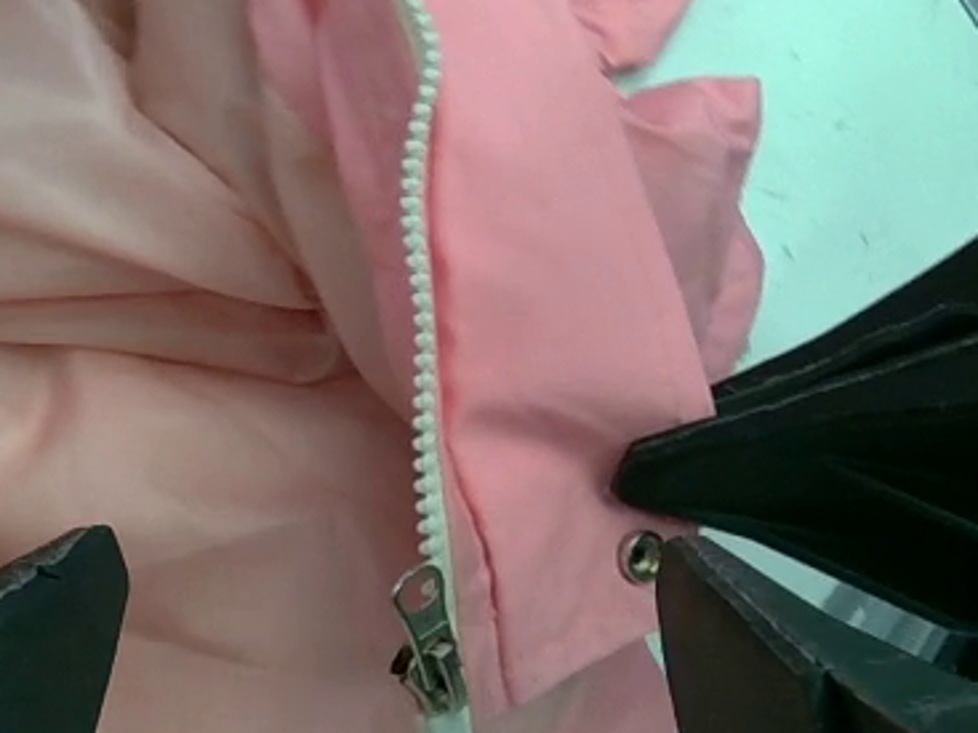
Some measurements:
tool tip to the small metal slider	4.4 centimeters
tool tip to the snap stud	8.0 centimeters
